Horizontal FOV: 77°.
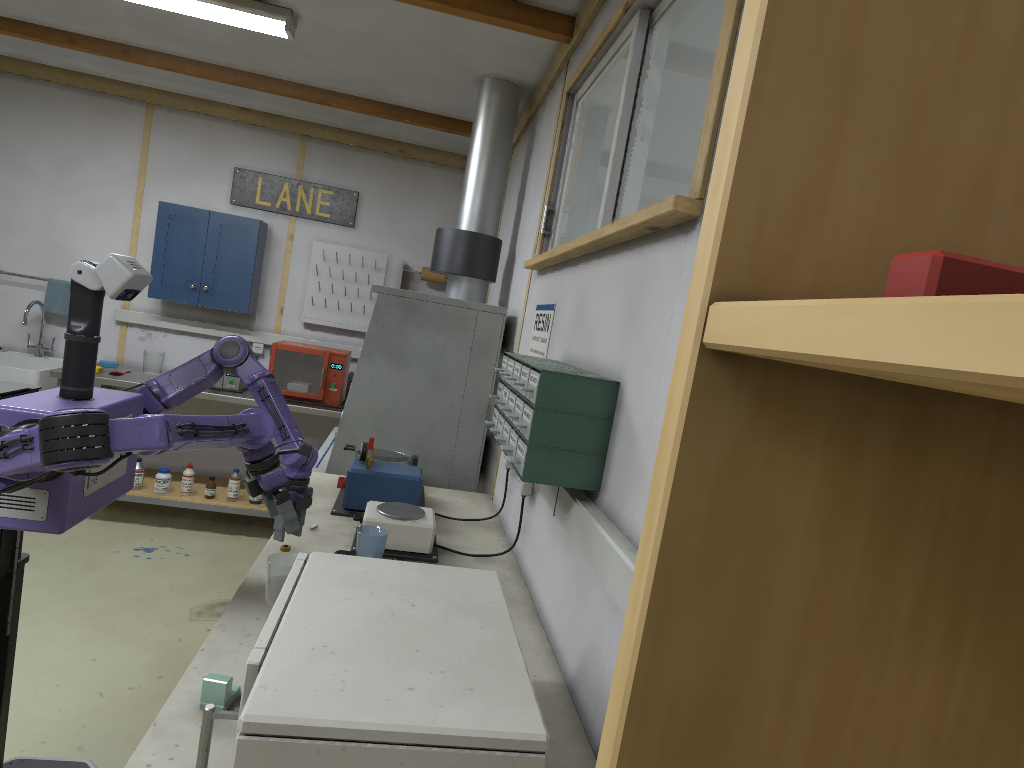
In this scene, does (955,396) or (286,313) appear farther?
(286,313)

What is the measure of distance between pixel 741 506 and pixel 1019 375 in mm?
152

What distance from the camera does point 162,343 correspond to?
13.907 ft

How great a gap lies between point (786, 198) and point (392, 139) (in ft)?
14.51

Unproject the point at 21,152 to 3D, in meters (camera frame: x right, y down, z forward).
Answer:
(-3.052, -1.440, 3.992)

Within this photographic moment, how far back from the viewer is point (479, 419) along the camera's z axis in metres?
2.65

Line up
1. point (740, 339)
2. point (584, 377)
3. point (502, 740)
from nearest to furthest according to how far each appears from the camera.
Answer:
point (740, 339)
point (502, 740)
point (584, 377)

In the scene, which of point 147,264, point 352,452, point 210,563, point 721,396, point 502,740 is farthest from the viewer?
point 147,264

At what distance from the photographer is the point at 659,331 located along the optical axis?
43.06 inches

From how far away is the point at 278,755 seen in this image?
0.60 m

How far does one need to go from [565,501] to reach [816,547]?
1.10 metres

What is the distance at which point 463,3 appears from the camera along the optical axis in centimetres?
216.5

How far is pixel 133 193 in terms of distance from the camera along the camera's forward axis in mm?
4112

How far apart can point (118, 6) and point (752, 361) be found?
357.2cm

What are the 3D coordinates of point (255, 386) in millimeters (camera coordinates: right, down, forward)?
(-671, 7, 1678)

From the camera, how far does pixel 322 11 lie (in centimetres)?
252.9

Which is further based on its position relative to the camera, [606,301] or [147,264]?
[147,264]

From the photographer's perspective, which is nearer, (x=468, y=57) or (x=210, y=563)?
(x=468, y=57)

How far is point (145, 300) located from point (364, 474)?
3.01 meters

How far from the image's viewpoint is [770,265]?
0.827ft

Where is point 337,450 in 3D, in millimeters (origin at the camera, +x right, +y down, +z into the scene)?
(-701, 267, 2578)

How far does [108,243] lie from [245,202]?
899mm

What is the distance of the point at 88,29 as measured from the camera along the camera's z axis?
319.1cm
